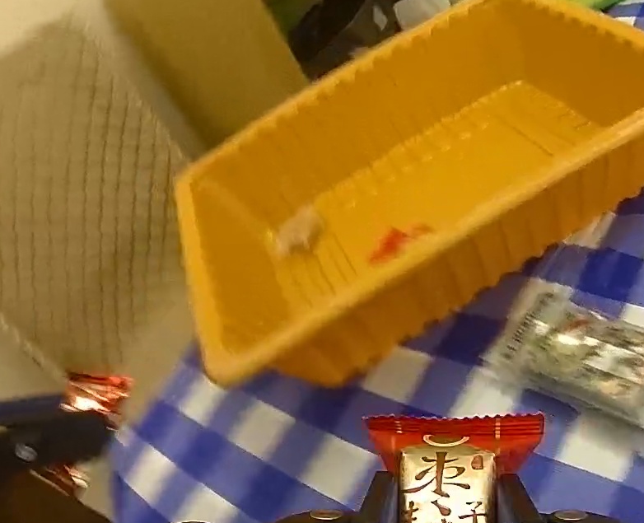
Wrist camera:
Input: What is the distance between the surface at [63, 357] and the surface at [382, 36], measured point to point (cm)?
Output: 85.5 centimetres
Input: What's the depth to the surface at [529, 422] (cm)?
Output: 14.5 centimetres
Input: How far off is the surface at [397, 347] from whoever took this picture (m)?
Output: 0.301 metres
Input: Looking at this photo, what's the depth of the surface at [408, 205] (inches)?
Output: 14.7 inches
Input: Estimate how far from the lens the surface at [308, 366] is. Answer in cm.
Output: 28.3 centimetres
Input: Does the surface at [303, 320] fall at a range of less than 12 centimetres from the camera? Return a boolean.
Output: false
